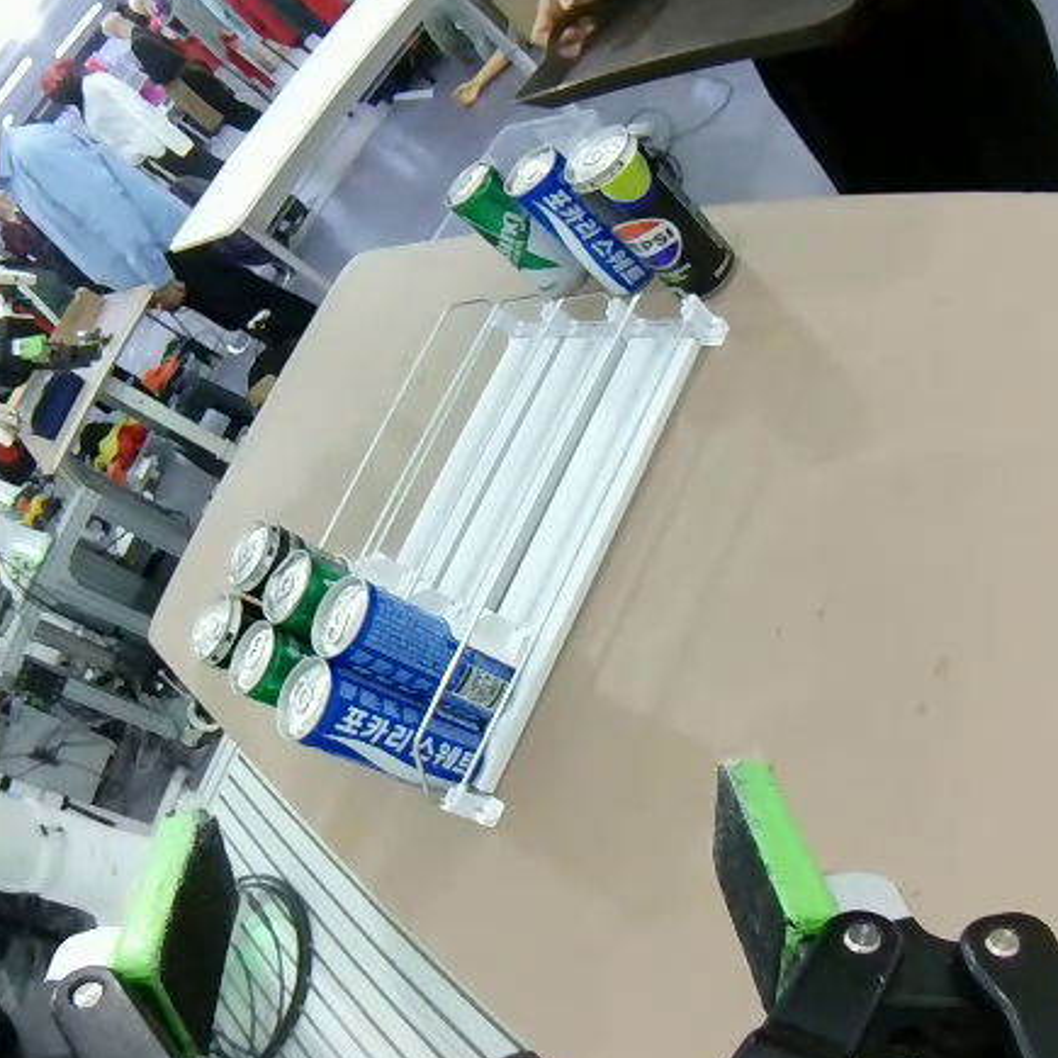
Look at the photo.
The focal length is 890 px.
The blue Pocari Sweat can seen at <397, 643> and the green can seen at <268, 655>: distance? Use a full sentence. Answer: In the real scene, the blue Pocari Sweat can seen at <397, 643> and the green can seen at <268, 655> are separated by 10.1 cm, point to point.
Give me a length estimate for the blue Pocari Sweat can seen at <397, 643>. Use a full sentence. Answer: At full length, the blue Pocari Sweat can seen at <397, 643> measures close to 13.2 cm.
What's the depth to the green can seen at <268, 655>? Use a full sentence. Answer: The green can seen at <268, 655> has a depth from the camera of 55.0 cm.
Can you estimate how wide the blue Pocari Sweat can seen at <397, 643> actually is? Use a full sentence. Answer: Edge to edge, the blue Pocari Sweat can seen at <397, 643> spans 5.1 cm.
